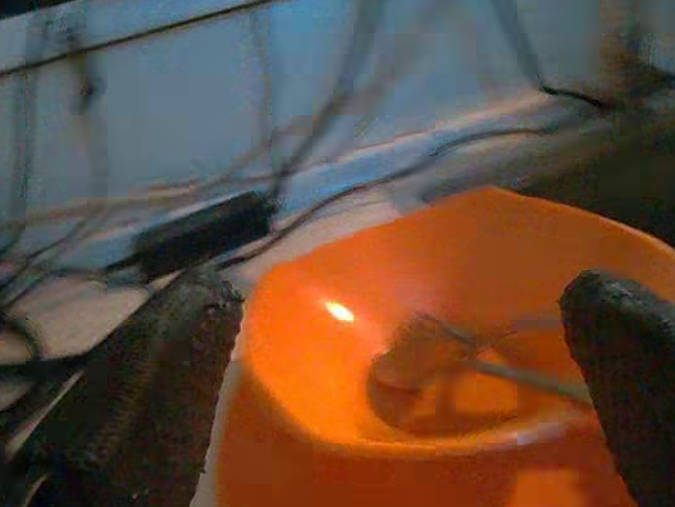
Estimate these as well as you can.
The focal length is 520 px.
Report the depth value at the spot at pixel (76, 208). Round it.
20 inches
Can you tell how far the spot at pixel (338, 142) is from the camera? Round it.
21 inches
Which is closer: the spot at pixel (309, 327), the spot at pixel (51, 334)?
The spot at pixel (309, 327)
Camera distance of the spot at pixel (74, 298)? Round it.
19 inches
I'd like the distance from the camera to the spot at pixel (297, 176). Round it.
21 inches
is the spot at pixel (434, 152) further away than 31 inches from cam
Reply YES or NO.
NO
